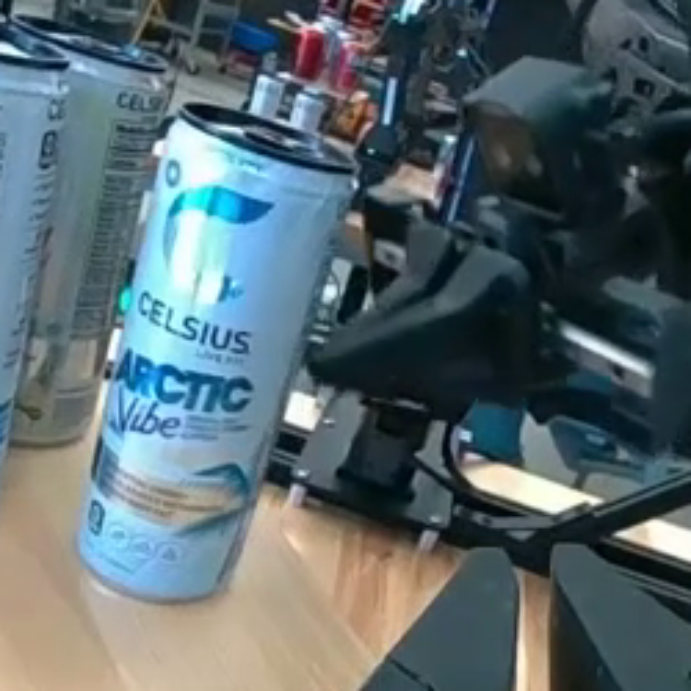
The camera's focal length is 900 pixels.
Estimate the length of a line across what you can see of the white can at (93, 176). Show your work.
Real size ≈ 15.1 cm
Edges: (92, 422), (95, 40)
Apparent size = √((95 − 92)² + (422 − 40)²) = 382 px
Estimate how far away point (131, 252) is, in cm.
35.3
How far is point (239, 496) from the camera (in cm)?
28.2
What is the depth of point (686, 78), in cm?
38.1
